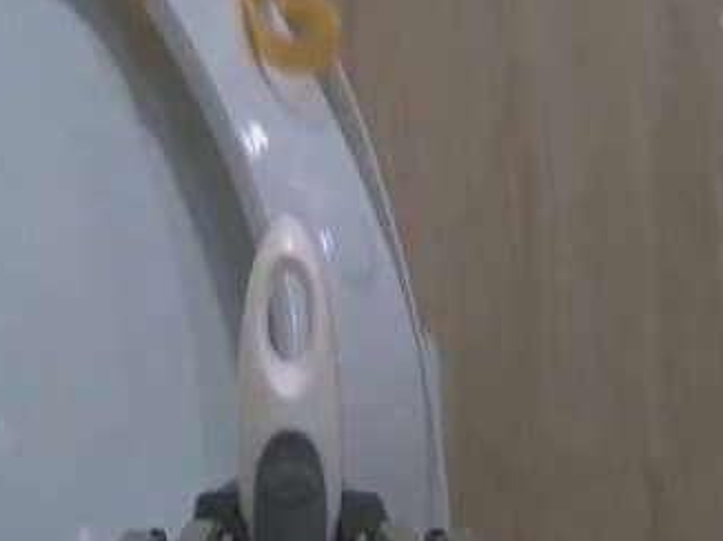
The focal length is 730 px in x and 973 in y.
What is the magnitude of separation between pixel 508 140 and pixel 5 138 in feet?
1.594

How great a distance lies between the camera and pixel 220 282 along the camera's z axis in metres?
0.382

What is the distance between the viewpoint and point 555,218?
0.676 meters

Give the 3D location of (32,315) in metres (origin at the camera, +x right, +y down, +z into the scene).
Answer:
(-0.159, 0.016, 0.331)

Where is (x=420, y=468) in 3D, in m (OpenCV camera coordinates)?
(0.029, 0.076, 0.377)

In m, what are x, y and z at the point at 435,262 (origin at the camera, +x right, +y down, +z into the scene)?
(0.073, -0.006, 0.765)

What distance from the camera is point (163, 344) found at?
368 millimetres

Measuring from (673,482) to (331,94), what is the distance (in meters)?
0.373

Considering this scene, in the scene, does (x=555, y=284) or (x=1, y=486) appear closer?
(x=1, y=486)

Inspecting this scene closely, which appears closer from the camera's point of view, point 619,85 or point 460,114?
point 619,85

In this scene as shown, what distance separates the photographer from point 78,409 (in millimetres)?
335

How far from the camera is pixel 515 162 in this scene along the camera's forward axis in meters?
0.704

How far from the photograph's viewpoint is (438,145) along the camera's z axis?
768mm

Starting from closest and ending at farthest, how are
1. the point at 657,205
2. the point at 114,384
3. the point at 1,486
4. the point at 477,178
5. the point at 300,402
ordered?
the point at 300,402 < the point at 1,486 < the point at 114,384 < the point at 657,205 < the point at 477,178

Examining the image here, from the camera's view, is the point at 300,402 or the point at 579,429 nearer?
the point at 300,402

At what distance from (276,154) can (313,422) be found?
228 mm

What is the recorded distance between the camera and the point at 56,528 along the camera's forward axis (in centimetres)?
31.3

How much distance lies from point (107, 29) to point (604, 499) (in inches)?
19.20

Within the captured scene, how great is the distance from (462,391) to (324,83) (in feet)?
1.253

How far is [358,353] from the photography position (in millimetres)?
361

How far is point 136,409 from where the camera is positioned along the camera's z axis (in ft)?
1.154

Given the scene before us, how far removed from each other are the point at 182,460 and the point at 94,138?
137mm

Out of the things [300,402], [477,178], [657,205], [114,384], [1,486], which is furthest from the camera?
[477,178]
